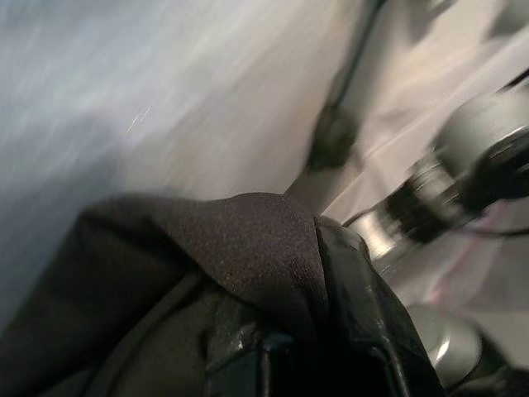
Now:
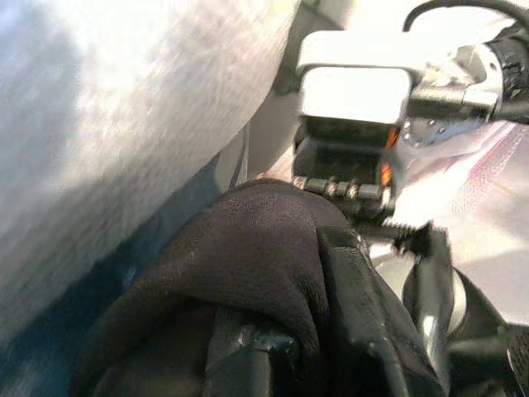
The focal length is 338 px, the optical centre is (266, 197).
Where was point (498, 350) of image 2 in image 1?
[490, 384]
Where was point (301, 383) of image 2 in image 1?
on the gripper
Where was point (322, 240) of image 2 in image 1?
on the gripper
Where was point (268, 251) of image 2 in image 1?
on the gripper
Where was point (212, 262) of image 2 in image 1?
on the gripper
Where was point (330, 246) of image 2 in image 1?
on the gripper
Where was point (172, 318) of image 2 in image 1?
on the gripper
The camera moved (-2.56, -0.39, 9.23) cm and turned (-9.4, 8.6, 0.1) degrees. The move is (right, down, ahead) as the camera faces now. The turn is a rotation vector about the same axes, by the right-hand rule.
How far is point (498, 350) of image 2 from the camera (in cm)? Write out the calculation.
Match in image 1: (490, 384)
Lens distortion: small
Corrected for the turn = (490, 384) rotated by (9.4, -8.6, -0.1) degrees = (411, 306)
Shift in x = 411 - 498 = -87 px
Pixels from centre = 411 - 266 = 145 px
Depth = (focal length * move right - pixels from centre * move ahead) / shift = (338 * (-2.56) - 145 * 9.23) / (-87) = (-865.28 - 1338.35) / (-87) = -2203.63 / (-87) = 25.3 cm
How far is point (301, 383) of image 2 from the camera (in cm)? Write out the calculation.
Match in image 1: it moves with the camera, so can't triangulate
Estimated depth ≈ 6.0 cm
